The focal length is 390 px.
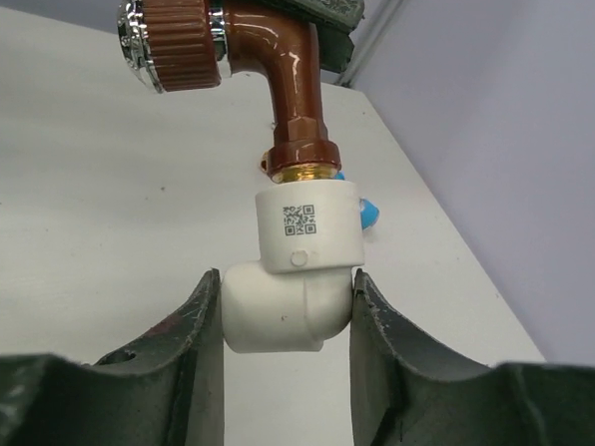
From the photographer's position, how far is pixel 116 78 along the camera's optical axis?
1.649 ft

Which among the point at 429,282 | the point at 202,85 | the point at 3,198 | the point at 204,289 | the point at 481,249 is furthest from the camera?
the point at 481,249

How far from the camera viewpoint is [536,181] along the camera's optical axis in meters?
0.569

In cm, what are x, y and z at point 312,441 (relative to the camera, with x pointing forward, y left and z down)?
(32.9, -1.3, 18.7)

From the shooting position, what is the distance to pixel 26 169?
36.6 cm

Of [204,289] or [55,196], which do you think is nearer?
[204,289]

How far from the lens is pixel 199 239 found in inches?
16.00

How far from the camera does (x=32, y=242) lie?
1.071 feet

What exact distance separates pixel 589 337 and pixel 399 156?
41.2 centimetres

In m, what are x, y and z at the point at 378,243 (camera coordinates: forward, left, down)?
(0.542, -0.113, 0.029)

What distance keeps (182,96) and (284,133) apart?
45.3cm

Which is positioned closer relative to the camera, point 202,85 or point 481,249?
point 202,85

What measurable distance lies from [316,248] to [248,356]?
0.131 ft

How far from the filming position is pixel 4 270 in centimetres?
30.3

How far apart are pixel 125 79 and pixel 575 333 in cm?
70.2

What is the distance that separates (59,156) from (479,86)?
24.03 inches

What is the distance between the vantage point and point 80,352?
292 mm

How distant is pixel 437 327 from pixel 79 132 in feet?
1.569

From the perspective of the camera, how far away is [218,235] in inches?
16.58

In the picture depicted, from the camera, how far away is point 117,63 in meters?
0.522

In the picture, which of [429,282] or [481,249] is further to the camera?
[481,249]

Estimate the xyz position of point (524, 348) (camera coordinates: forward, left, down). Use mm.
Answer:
(547, -326, 181)

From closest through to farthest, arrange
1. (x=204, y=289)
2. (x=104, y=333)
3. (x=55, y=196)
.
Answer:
(x=204, y=289)
(x=104, y=333)
(x=55, y=196)
